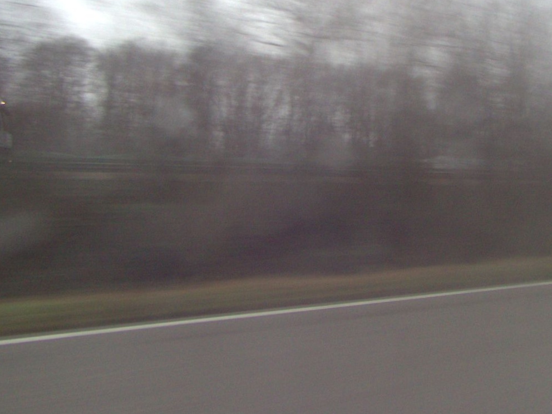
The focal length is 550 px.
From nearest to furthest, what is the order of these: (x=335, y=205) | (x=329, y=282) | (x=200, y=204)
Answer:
(x=329, y=282)
(x=200, y=204)
(x=335, y=205)

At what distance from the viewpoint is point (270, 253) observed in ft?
37.9

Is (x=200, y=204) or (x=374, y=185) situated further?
(x=374, y=185)

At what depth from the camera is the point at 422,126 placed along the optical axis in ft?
52.2

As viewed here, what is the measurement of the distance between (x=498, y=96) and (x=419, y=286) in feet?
36.5

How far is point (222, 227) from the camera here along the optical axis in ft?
36.6

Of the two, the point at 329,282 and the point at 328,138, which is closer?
the point at 329,282

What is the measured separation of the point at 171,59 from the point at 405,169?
604 centimetres

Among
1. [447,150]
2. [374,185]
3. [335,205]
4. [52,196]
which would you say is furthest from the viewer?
[447,150]

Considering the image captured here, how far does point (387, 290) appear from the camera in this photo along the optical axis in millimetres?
7474

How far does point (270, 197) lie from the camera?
12053mm

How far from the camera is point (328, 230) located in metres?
12.3

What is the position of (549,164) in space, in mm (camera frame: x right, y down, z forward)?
(8068, -1192, 15885)

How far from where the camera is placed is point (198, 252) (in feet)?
35.2

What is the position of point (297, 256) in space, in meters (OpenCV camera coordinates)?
(0.48, 1.04, 12.09)

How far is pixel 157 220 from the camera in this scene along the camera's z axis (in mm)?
10536

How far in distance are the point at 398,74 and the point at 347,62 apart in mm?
1578

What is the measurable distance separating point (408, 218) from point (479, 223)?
2076 mm

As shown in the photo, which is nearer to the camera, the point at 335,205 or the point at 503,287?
the point at 503,287

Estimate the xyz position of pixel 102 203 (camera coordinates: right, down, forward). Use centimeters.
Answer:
(-316, -7, 1008)

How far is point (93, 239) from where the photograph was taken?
1024 centimetres

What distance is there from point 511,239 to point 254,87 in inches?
314

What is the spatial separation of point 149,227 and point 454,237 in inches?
309
